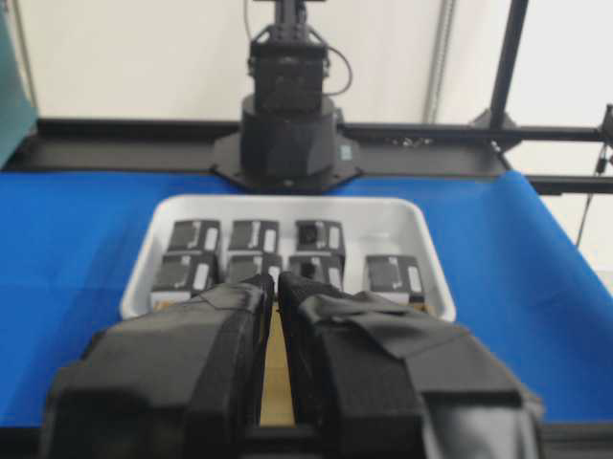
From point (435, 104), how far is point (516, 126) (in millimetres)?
580

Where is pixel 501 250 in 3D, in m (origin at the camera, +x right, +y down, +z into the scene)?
(0.229, 0.027, 0.675)

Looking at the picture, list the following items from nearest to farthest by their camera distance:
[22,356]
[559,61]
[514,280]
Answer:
[22,356] < [514,280] < [559,61]

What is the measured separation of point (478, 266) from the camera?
0.651 meters

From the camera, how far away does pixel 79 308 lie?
1.902 ft

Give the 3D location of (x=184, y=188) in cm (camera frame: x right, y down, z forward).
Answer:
(-14.0, -4.7, 77.2)

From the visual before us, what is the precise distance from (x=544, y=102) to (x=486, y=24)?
0.776 ft

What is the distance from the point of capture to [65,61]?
4.741 feet

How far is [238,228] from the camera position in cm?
60.2

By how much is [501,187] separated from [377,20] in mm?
738

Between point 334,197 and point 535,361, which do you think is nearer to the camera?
point 535,361

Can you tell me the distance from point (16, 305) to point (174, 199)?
0.625 feet

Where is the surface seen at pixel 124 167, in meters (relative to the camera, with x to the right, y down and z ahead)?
(-0.227, -0.078, 0.814)

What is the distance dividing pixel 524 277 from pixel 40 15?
4.062 feet

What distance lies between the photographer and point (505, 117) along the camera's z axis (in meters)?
0.919

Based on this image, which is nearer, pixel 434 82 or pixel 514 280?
pixel 514 280

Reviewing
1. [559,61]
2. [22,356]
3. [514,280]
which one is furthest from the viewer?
[559,61]

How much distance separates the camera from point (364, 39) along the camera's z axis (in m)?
1.400

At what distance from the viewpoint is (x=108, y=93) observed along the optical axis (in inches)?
58.42

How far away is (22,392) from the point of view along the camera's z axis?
48.7cm

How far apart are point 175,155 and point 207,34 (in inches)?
25.57

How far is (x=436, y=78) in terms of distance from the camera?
4.706 ft

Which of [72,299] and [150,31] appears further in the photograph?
[150,31]
